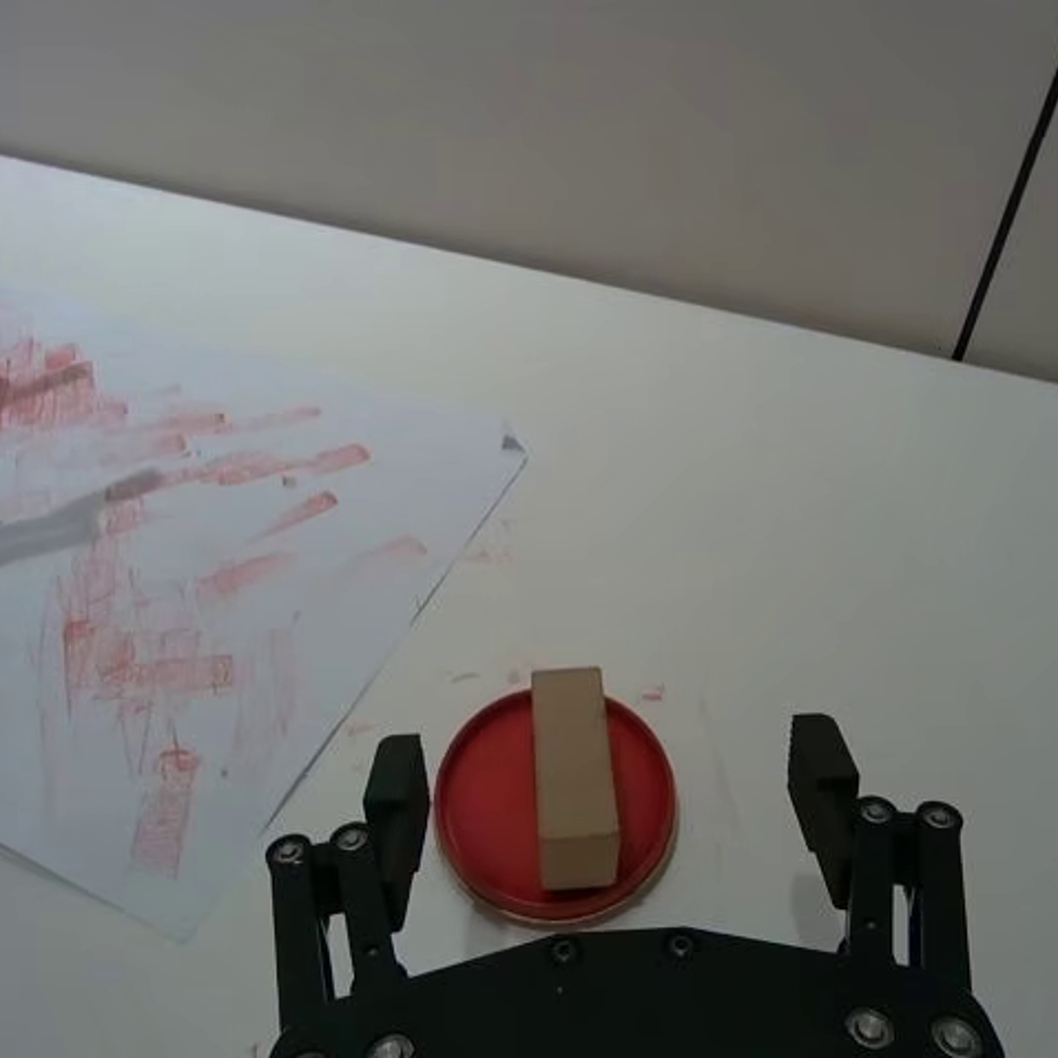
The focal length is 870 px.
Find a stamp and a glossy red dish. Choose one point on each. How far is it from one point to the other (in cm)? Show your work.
Stamp: at (576, 773), depth ≈ 22.3 cm
Glossy red dish: at (483, 817), depth ≈ 24.2 cm
Gap across the image ≈ 3.2 cm
Depth gap = 24.2 − 22.3 = 1.9 cm
Straight-line distance = √(gap across the image² + depth gap²) = √(3.2² + 1.9²) = 3.7 cm
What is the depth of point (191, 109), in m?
0.475
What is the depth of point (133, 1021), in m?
0.211
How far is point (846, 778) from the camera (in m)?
0.161
